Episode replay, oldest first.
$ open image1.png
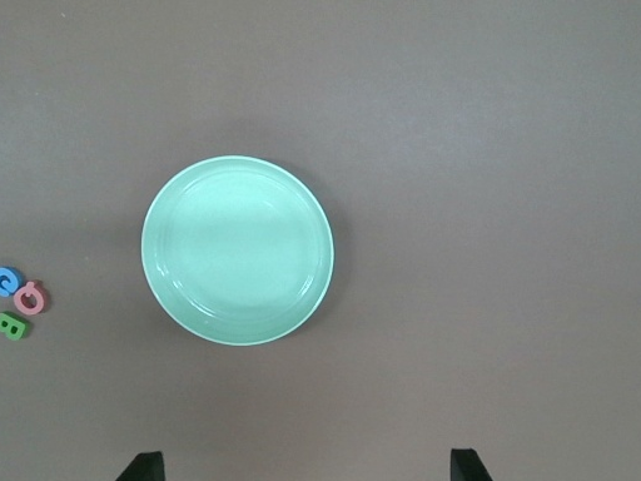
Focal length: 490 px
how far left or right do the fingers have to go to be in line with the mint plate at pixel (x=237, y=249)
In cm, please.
My estimate is 9.6 centimetres to the left.
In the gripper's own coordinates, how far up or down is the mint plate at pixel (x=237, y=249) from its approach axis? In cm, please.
5.3 centimetres up in the tool frame.
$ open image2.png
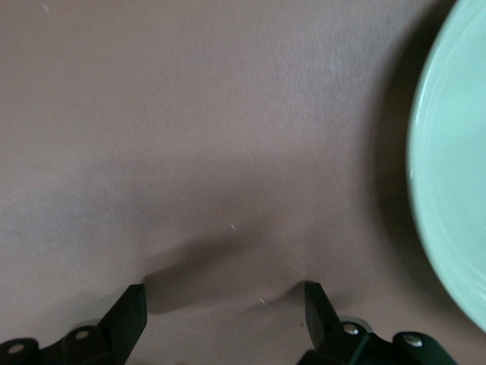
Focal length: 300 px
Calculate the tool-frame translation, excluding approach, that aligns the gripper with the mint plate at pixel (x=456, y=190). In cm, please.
That's 10.8 centimetres to the right and 6.0 centimetres up.
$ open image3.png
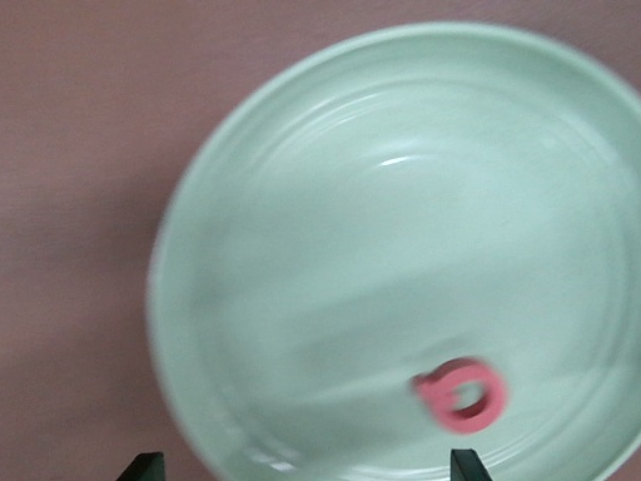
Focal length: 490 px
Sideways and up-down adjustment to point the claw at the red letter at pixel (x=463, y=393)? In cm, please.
Adjust 6.4 centimetres to the right and 0.8 centimetres up.
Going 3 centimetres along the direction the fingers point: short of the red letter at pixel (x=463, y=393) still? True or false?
True
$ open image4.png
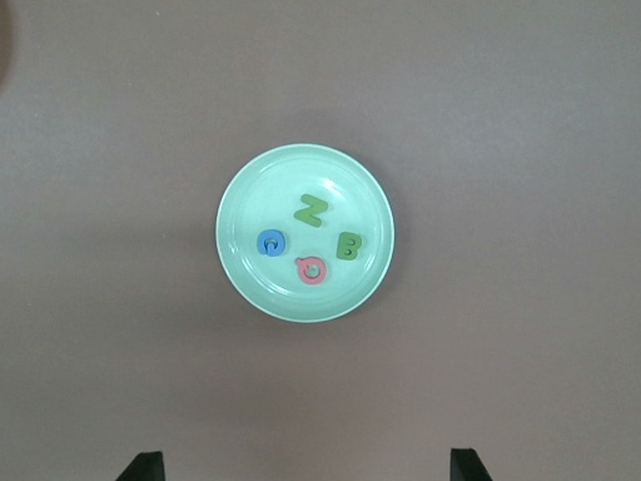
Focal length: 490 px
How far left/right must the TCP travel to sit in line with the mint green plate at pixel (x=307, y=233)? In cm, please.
2.3 centimetres to the left, roughly.
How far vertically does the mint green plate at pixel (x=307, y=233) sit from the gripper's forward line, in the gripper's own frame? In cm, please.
Target offset 7.0 centimetres up.
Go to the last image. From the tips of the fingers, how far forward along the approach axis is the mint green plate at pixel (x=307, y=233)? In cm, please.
40.6 centimetres more.
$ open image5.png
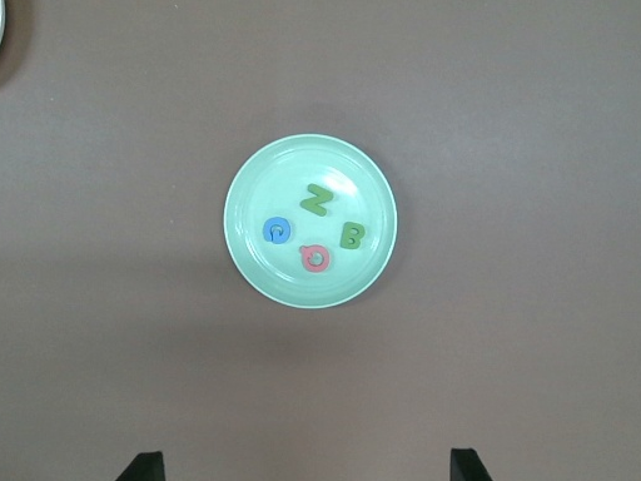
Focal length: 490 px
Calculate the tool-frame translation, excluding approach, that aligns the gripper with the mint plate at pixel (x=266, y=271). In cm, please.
Move 7.4 centimetres to the left and 2.5 centimetres up.
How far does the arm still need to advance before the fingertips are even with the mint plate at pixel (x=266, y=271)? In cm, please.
Estimated 42.4 centimetres.
